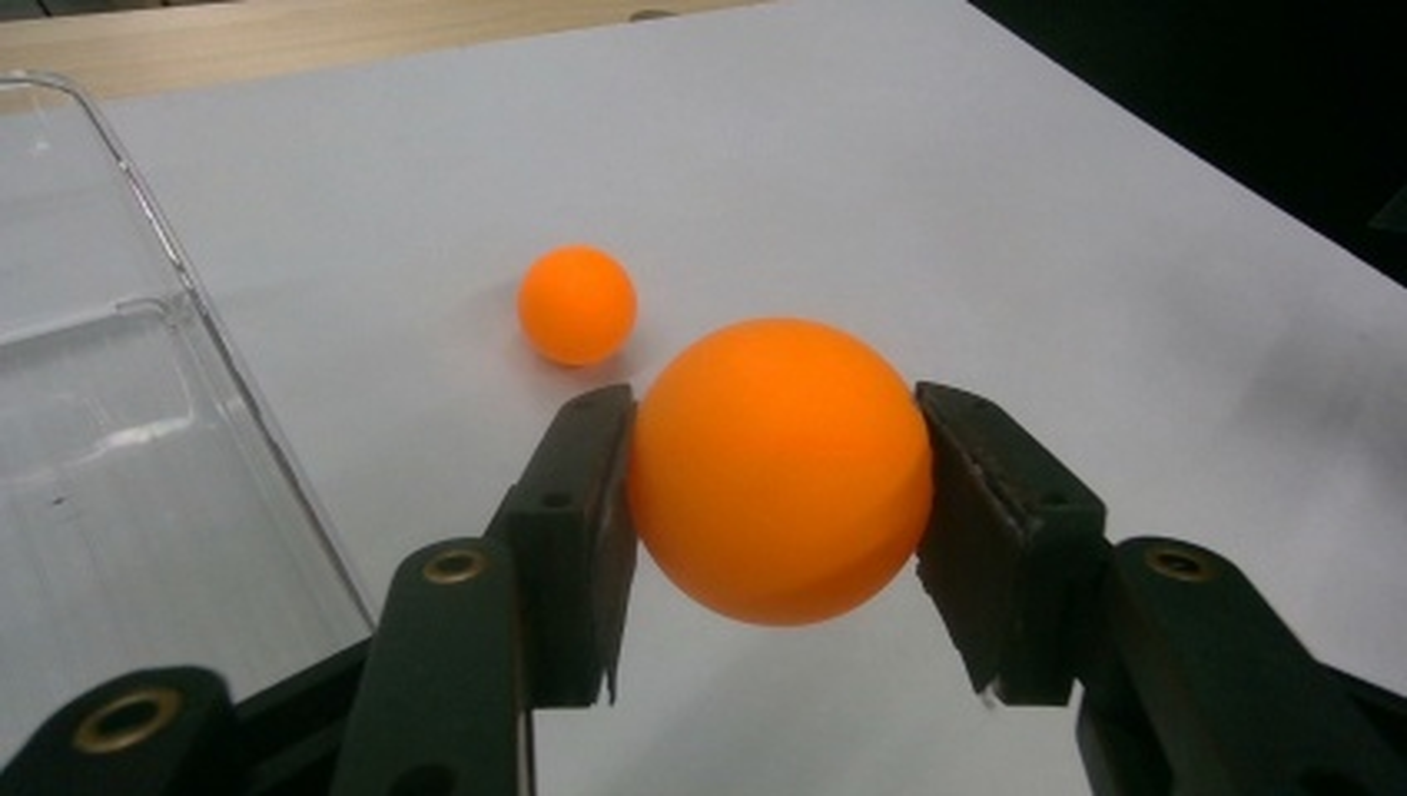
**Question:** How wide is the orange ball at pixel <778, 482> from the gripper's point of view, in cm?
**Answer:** 3.3

